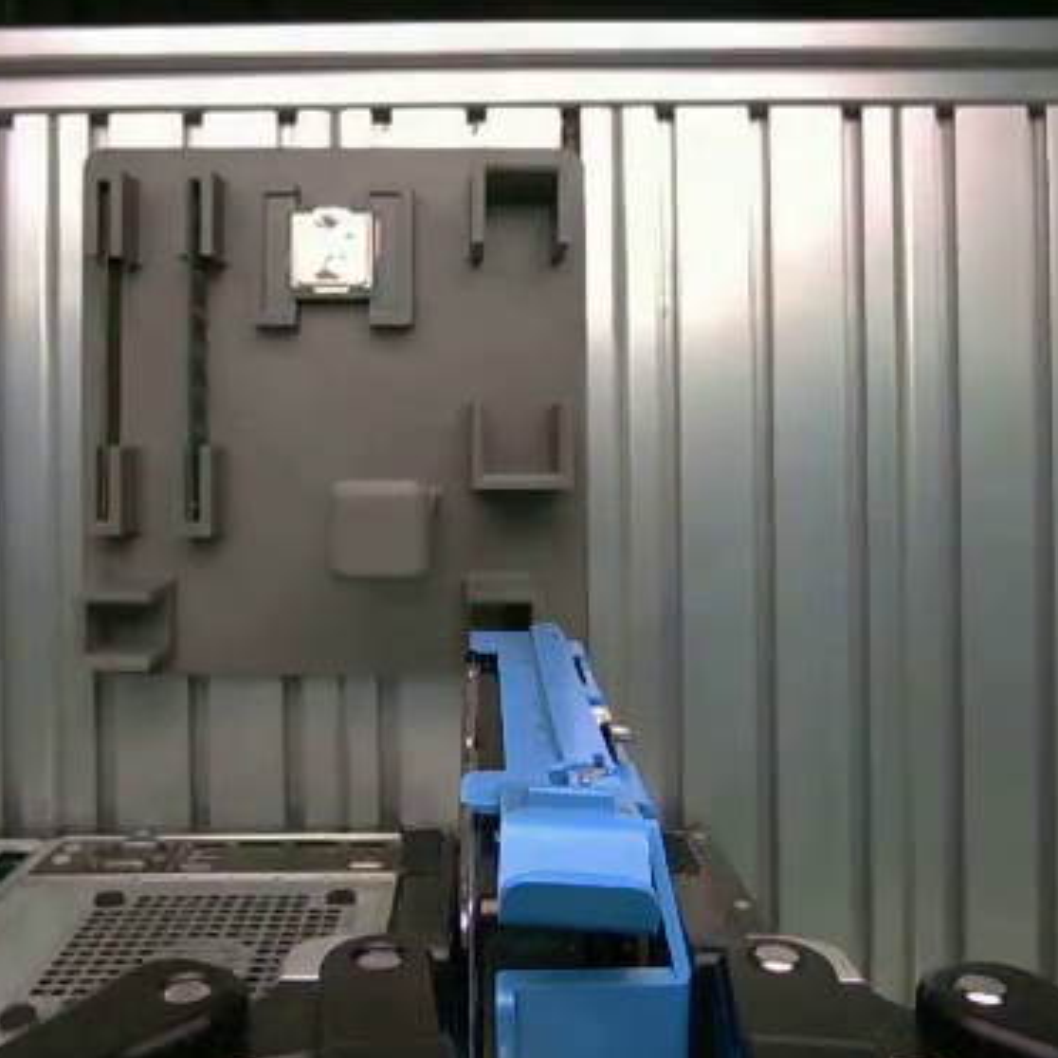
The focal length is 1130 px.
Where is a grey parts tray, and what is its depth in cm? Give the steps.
Pixel: (334, 339)
Opposite edges: (334, 152), (334, 672)
Size in pixels = 672 - 152 = 520 px
True size: about 21.5 cm
Distance from the camera = focal length * true size / size in pixels = 1130 * 21.5 / 520 = 46.7 cm
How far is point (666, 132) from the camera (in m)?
0.481
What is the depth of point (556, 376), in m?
0.469
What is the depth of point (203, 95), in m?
0.473
